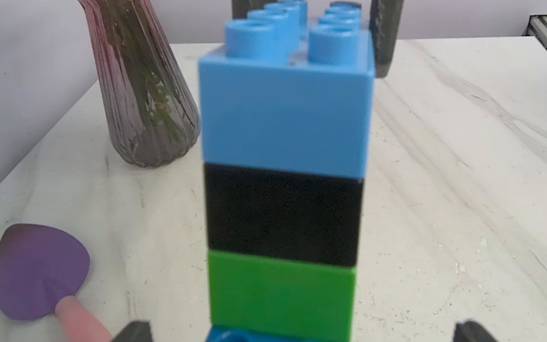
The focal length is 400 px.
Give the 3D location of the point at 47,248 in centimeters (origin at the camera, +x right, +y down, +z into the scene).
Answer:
(-20.6, 6.3, 40.6)

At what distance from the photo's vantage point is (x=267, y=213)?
83mm

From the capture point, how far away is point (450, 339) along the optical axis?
0.304m

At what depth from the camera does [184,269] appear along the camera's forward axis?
1.257ft

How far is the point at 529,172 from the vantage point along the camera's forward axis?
0.406 meters

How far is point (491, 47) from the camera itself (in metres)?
0.600

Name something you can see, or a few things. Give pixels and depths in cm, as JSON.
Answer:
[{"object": "pinkish ribbed vase", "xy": [142, 73], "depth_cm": 43.5}, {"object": "desk", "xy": [519, 226], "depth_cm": 36.1}]

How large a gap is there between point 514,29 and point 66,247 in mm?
759

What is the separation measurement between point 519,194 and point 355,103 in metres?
0.394

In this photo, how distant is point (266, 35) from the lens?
7.4 centimetres

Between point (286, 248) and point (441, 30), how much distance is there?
29.04 inches

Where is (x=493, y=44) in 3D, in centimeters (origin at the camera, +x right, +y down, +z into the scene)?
(36.0, -19.2, 60.8)

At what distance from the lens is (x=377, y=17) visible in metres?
0.104

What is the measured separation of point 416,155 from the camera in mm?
446

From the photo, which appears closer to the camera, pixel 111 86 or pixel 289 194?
pixel 289 194

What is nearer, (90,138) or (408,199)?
(408,199)

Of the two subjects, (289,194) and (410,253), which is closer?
(289,194)

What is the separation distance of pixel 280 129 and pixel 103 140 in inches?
20.28
